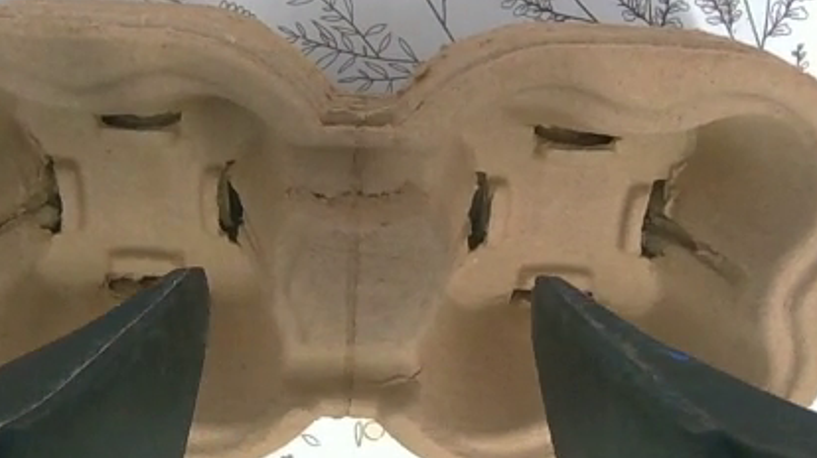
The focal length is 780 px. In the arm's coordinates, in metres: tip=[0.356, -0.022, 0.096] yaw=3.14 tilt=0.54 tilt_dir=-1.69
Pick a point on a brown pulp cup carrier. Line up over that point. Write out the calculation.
Brown pulp cup carrier: pixel (30, 154)
Spot straight below the gripper: (363, 268)
Error right in the image ≈ -0.071 m
Error up in the image ≈ 0.021 m
Image right, in the arm's axes = (cos(yaw), sin(yaw)) = (cos(3.14), sin(3.14)) = (-1.000, 0.002)
Image up, in the arm's axes = (-sin(yaw), cos(yaw)) = (-0.002, -1.000)
Move = error right × image right + error up × image up = -0.071 × (-1.000, 0.002) + 0.021 × (-0.002, -1.000) = (0.071, -0.021) m
Target = tip + move = (0.356, -0.022) + (0.071, -0.021) = (0.427, -0.043) m
Length of the move = √(0.071² + (-0.021)²) = 0.074 m
Already lined up (within 0.02 m)? 0.074 ≥ 0.02, so no
